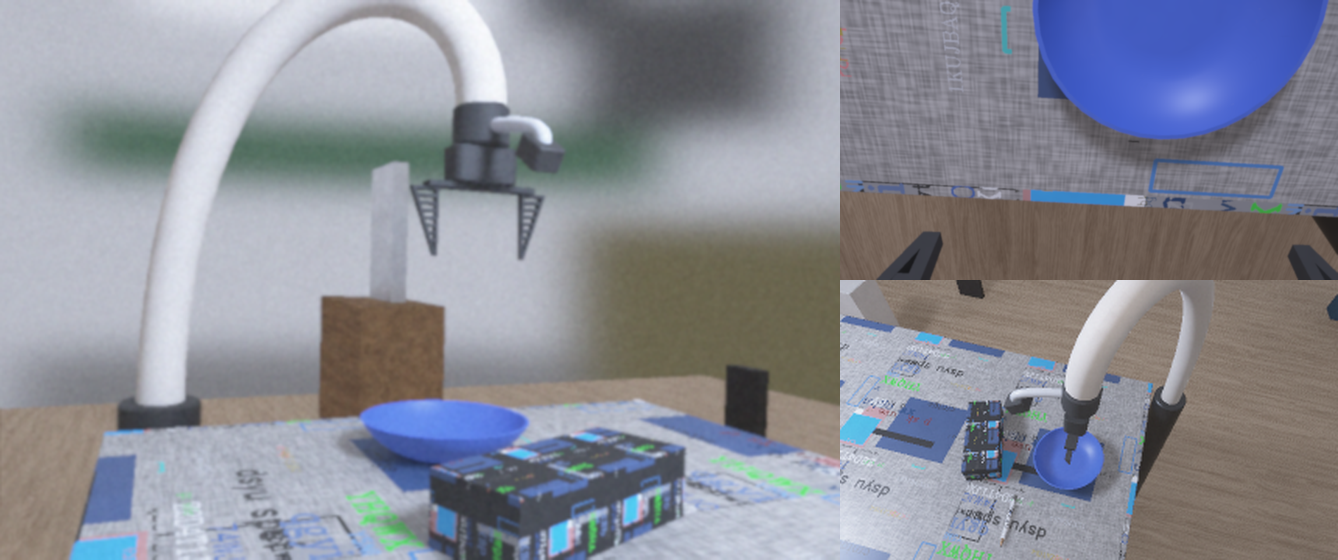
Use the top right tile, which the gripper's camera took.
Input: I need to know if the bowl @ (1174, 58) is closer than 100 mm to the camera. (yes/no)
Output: No.
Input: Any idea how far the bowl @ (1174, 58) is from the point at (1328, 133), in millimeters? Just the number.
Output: 137
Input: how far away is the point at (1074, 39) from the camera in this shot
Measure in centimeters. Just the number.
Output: 26.6
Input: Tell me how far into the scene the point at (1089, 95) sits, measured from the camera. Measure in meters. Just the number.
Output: 0.274
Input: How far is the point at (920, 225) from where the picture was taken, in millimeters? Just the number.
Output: 1485
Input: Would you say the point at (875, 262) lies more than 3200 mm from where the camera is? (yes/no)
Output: No.
